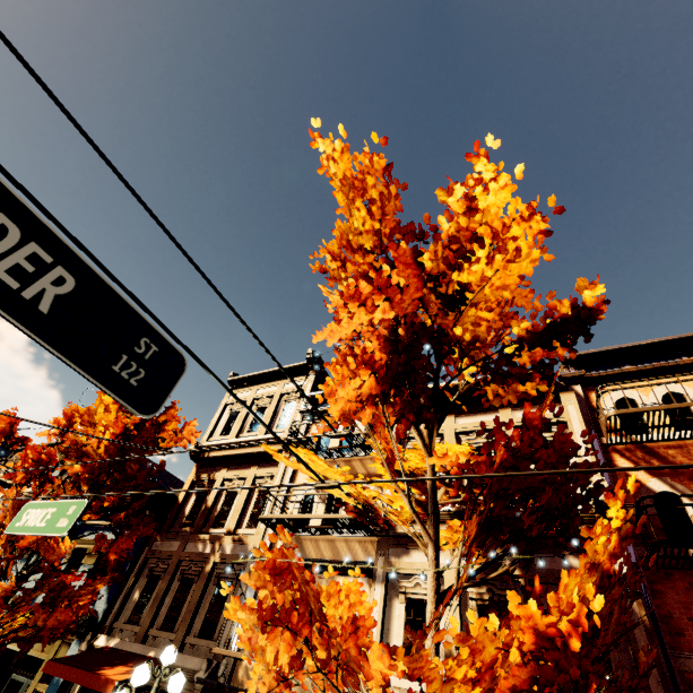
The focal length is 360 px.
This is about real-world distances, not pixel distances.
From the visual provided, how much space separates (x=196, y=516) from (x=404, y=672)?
11.0m

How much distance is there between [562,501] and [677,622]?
13.6 feet

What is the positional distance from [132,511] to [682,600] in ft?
47.1

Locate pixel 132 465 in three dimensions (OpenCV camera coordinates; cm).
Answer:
(-671, 373, 1156)

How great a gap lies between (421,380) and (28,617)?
12.6 meters

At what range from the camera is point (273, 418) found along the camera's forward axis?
1542 cm

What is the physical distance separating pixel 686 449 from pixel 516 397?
538 cm

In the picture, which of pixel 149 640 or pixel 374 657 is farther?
pixel 149 640

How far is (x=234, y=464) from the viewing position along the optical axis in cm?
1484

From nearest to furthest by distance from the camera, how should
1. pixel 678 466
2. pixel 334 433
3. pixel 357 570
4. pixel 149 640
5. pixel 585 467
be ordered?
pixel 678 466
pixel 334 433
pixel 585 467
pixel 357 570
pixel 149 640

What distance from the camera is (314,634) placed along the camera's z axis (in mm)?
4550

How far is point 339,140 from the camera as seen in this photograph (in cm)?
539

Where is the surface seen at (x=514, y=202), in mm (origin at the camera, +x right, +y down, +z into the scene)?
(2397, -2041, 5067)

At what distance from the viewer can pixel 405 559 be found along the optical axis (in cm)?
887

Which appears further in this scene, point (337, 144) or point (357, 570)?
point (357, 570)

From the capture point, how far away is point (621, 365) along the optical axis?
32.5ft

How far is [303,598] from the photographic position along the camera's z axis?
4.42 metres

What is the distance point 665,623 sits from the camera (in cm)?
633

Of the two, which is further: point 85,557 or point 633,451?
point 85,557

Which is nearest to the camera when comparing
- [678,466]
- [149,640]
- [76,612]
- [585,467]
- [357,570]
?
[678,466]

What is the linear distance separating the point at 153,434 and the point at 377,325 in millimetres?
10738

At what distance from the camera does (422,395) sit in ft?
20.5

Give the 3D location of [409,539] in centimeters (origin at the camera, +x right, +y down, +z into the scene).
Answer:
(161, 484, 908)
